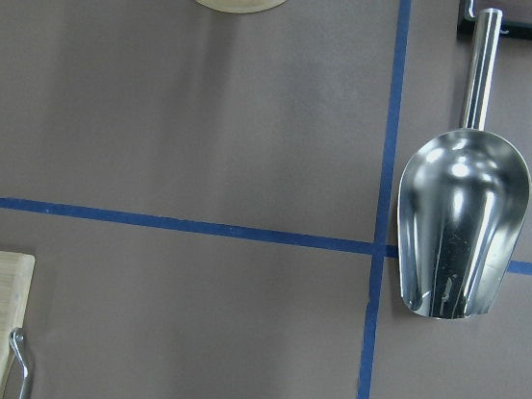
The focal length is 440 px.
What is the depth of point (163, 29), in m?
0.406
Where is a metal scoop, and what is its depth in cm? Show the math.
Position in the image: (465, 185)
Edges: (418, 152), (529, 179)
Apparent span = sqrt((529 - 418)^2 + (179 - 152)^2) = 114 px
True span ≈ 8.5 cm
Distance = focal length * true span / apparent span = 440 * 8.5 / 114 = 32.8 cm
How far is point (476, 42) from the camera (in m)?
0.362
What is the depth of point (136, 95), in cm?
39.9
